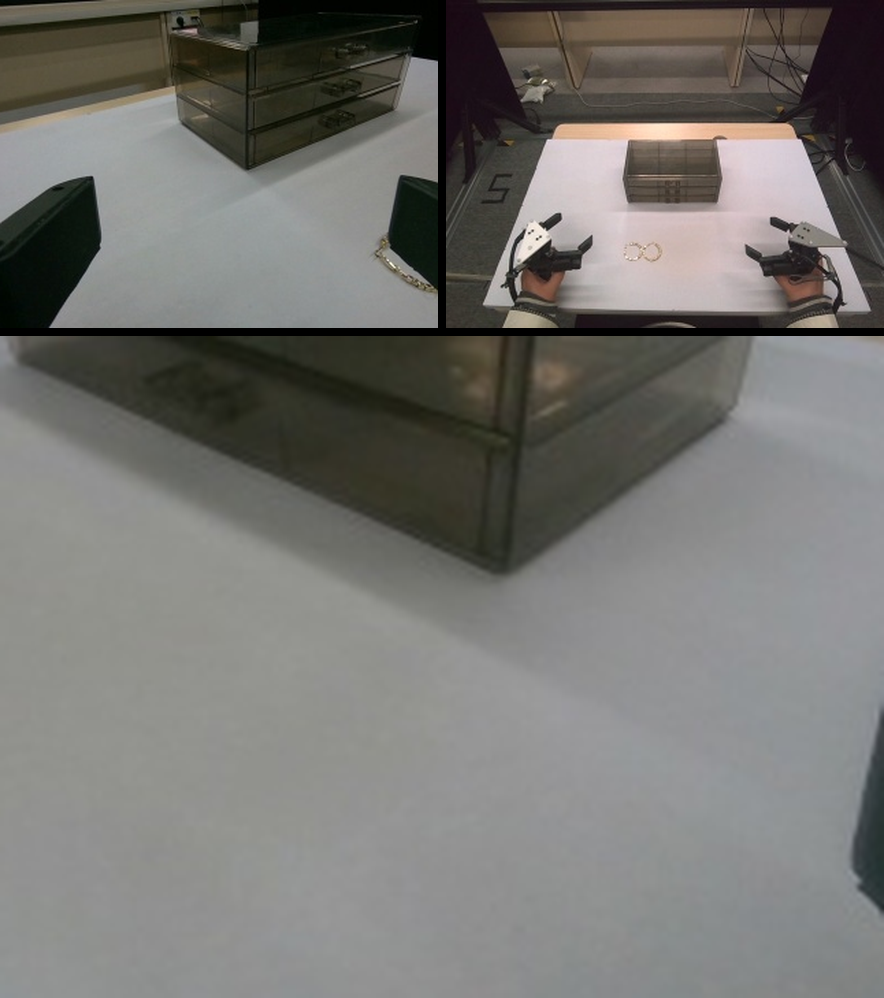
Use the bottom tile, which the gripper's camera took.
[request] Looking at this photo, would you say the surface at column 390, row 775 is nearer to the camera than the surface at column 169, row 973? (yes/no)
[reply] No.
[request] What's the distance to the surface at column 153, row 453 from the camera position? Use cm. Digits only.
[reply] 29.9
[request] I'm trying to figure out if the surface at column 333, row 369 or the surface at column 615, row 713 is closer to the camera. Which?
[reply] surface at column 615, row 713
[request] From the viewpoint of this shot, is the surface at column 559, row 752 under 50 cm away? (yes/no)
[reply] Yes.
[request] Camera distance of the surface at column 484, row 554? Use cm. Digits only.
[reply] 25.4
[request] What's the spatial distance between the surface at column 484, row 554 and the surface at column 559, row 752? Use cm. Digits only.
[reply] 6.9
